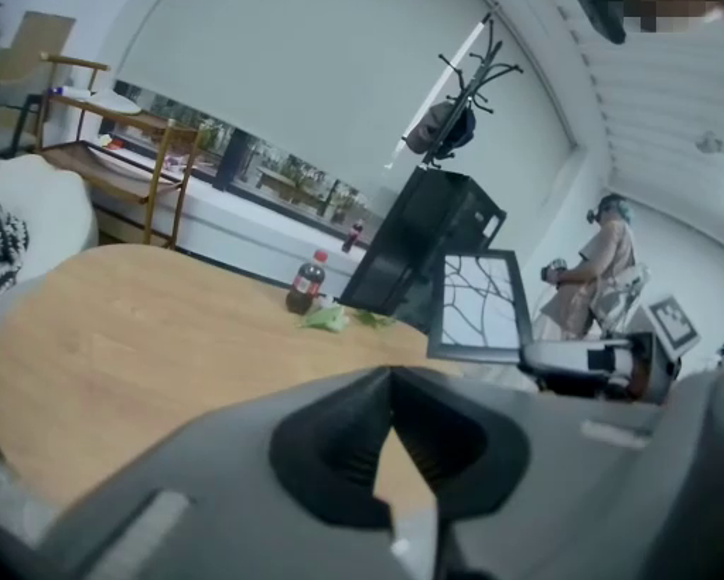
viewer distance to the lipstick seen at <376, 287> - No lipstick in view.
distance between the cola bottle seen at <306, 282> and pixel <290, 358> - 16 centimetres.
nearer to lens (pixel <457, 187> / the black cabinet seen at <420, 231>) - Pixel <457, 187>.
